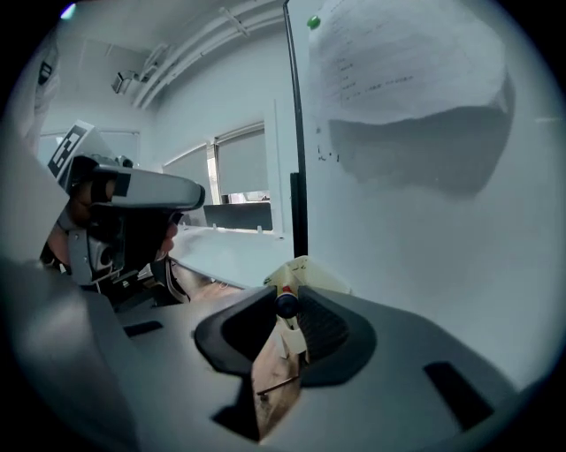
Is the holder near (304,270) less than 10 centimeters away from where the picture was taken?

No.

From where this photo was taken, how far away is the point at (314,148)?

19.4 centimeters.

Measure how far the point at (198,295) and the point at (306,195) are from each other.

165.4 centimeters.

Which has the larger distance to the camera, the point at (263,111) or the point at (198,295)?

The point at (198,295).

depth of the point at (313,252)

25.3 centimeters.

